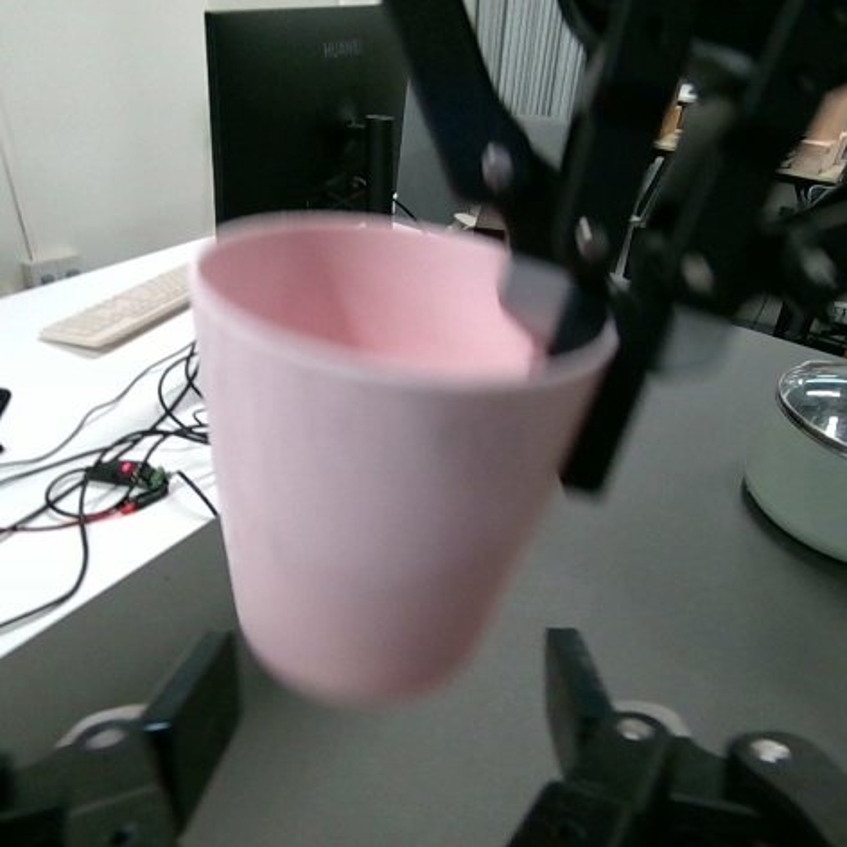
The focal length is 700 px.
From the viewpoint of this photo, the pink cup is 12 cm away.
Lengthwise, the pink cup comes in at around 11 cm.
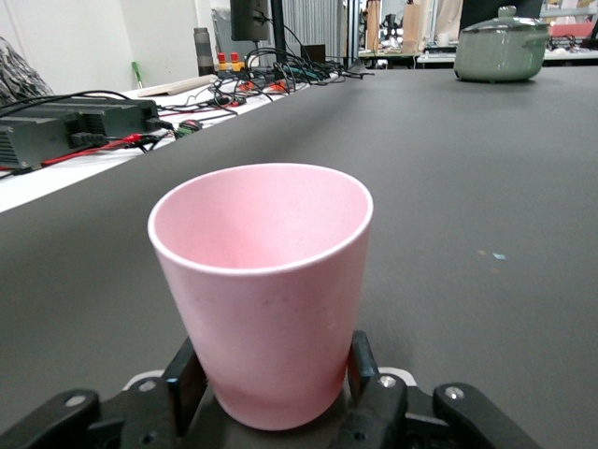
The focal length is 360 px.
From the viewpoint of this photo, the pink cup is 15 cm away.
